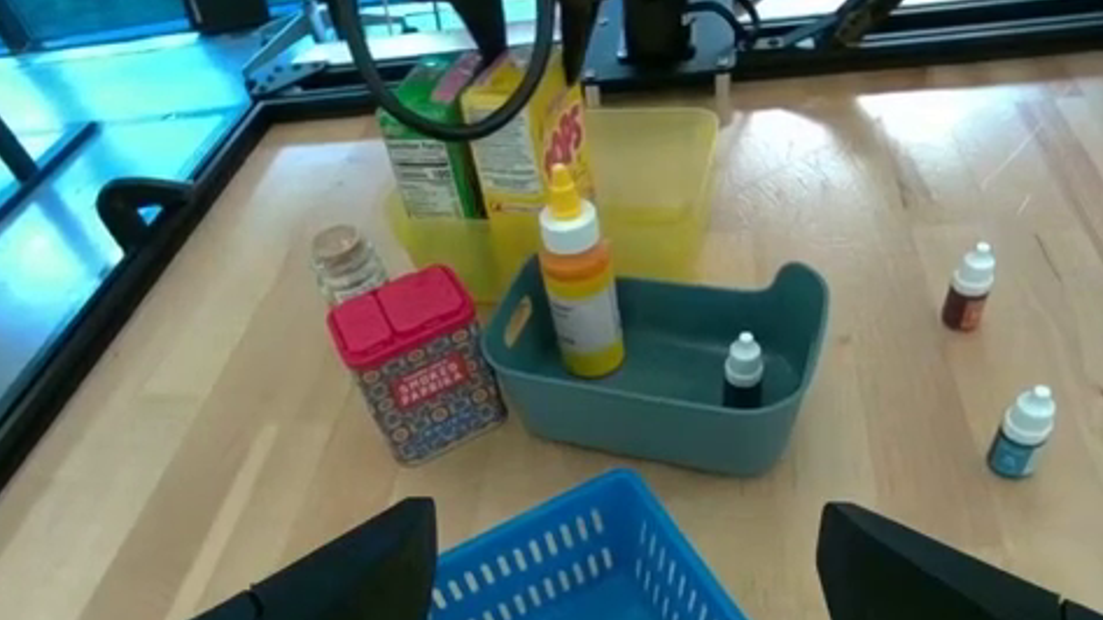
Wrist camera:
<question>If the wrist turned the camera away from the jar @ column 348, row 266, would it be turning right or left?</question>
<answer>right</answer>
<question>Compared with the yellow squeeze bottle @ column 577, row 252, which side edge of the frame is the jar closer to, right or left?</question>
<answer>left</answer>
